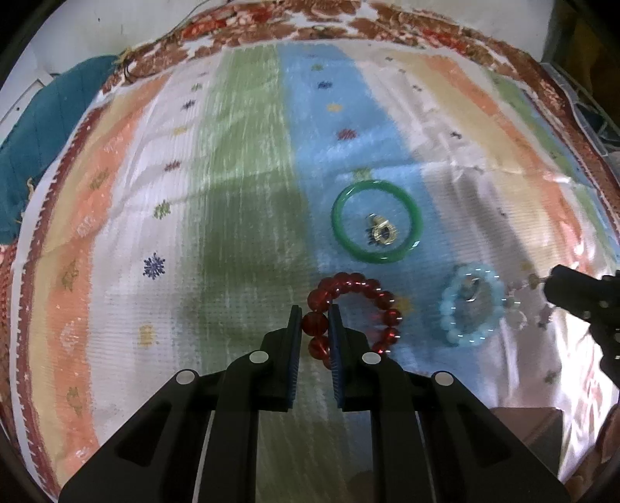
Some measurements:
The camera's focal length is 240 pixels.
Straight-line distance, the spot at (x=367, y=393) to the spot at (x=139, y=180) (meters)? 0.280 meters.
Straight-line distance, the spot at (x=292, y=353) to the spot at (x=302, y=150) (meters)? 0.189 meters.
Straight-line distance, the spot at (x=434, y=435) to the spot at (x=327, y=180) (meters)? 0.194 meters.
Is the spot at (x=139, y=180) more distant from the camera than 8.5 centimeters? Yes.
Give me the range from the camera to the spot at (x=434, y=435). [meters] 0.049 meters.
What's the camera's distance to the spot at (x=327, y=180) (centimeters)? 20.0 centimeters.
